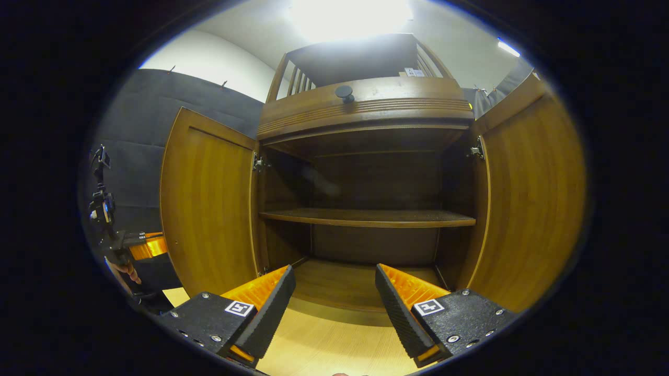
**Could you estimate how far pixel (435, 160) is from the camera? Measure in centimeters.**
53.1 centimetres

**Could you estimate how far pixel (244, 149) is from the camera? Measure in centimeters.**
38.3 centimetres

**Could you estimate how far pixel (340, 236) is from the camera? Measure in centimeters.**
68.8 centimetres

